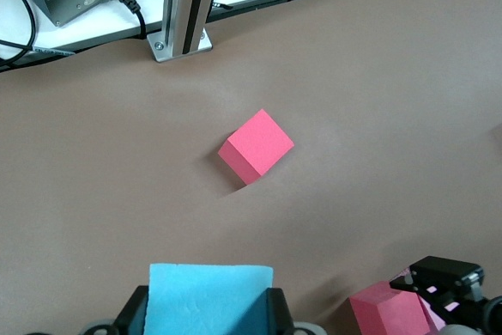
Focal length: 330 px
jaw alignment to the metal post: Left by 4.8 cm and up by 22.5 cm
depth of the metal post: 40.2 cm
distance from fingertips to the pink block at pixel (258, 143): 26.0 cm
